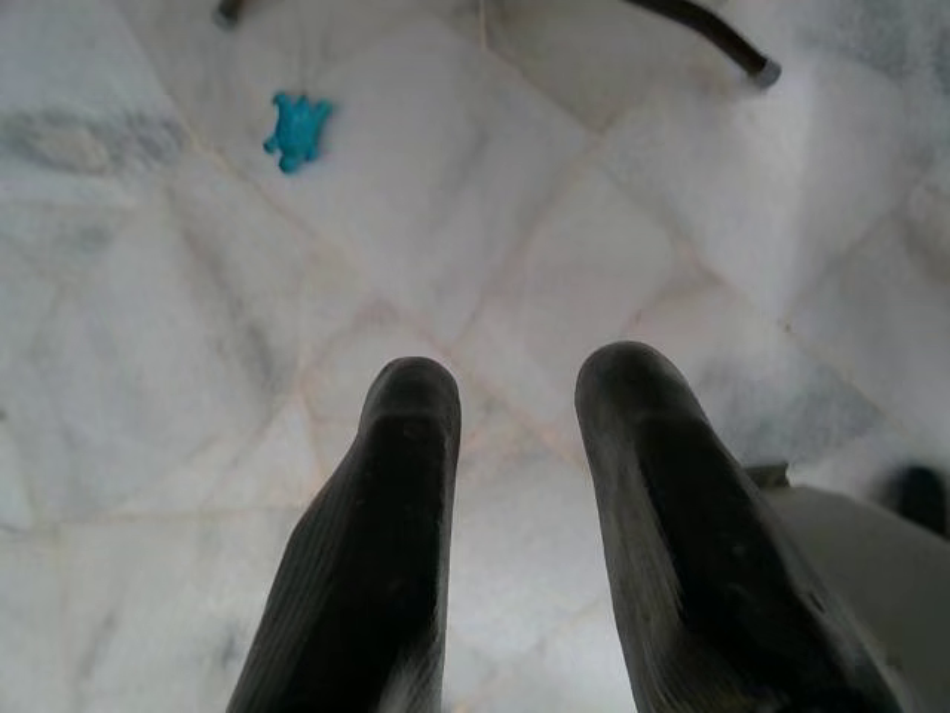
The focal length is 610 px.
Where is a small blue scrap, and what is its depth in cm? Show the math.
Position in the image: (302, 118)
Edge pixels: (287, 173), (305, 95)
Size in pixels = sqrt((305 - 287)^2 + (173 - 95)^2) = 80 px
Real size: about 9.0 cm
Distance from the camera = focal length * real size / size in pixels = 610 * 9.0 / 80 = 68.6 cm
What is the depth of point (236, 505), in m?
0.71
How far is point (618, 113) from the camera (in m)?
0.65
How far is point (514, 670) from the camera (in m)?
0.65
